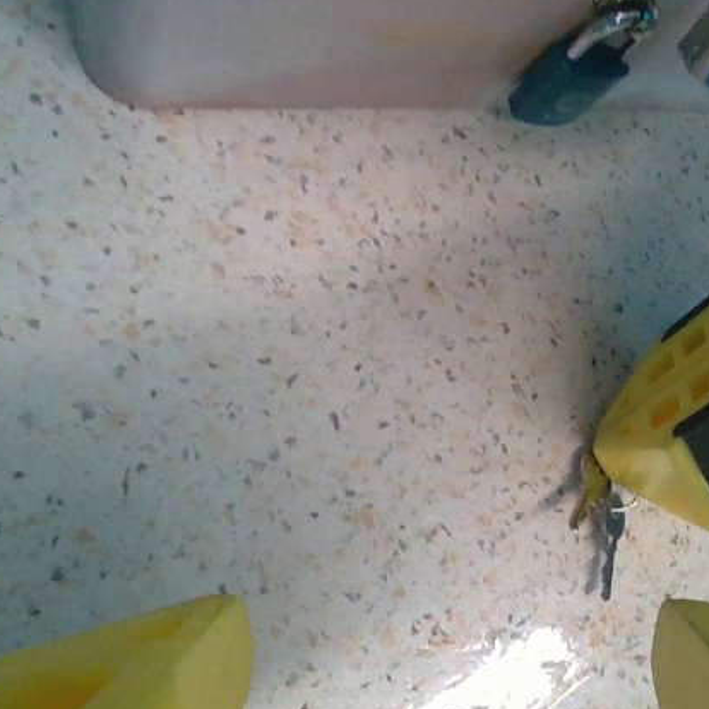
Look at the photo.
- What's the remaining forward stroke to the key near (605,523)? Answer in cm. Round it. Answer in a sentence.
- Along where the gripper points, the separation between its tips and the key near (605,523) is 9 cm.
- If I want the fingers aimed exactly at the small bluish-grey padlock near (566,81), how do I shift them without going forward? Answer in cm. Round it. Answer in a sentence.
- The end effector points straight at the small bluish-grey padlock near (566,81) after shifting 3 cm to the right and 7 cm up.
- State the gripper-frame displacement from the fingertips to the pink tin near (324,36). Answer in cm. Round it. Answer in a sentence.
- To land the fingertips on the pink tin near (324,36), translate the gripper 3 cm to the left, 8 cm up and 10 cm forward.
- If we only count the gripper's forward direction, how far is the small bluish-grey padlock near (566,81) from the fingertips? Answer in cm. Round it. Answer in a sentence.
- The axial distance from the jaws to the small bluish-grey padlock near (566,81) is 13 cm.
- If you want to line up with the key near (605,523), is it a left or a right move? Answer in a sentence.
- To bring the tool in line with the key near (605,523), nudge it right.
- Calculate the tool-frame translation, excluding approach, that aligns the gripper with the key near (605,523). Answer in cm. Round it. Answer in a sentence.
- The sideways and vertical offset from the gripper's axis to the key near (605,523) is 5 cm to the right and 5 cm down.
